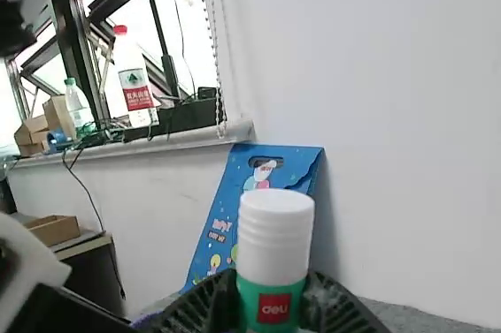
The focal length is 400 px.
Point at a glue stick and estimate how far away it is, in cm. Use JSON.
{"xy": [274, 216], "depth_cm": 10.8}
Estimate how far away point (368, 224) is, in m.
0.527
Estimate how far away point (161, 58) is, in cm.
86.7
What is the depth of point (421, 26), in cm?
41.6
